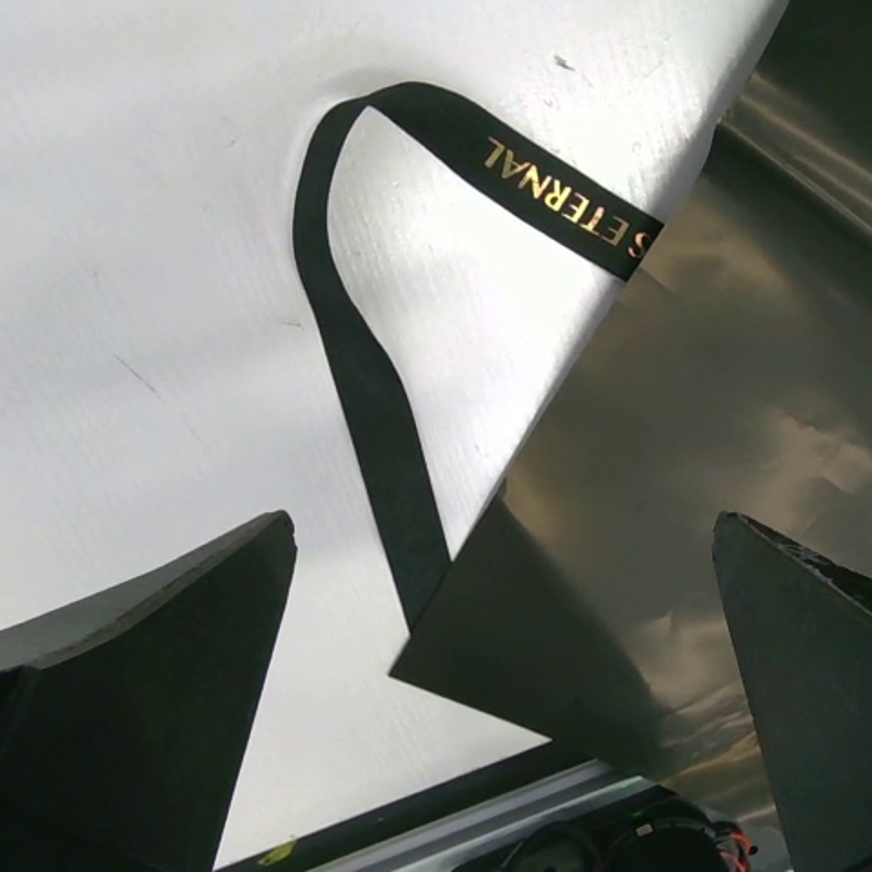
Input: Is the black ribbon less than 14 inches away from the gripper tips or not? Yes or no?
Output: yes
